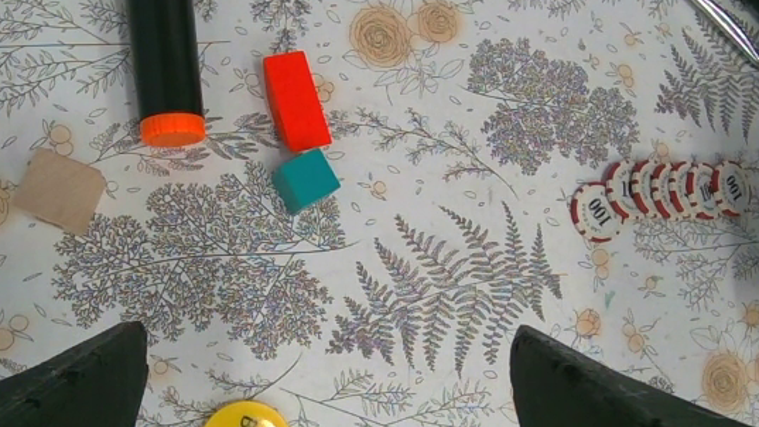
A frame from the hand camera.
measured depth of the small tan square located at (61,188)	286 mm
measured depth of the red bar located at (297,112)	329 mm
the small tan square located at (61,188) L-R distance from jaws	Left 126 mm
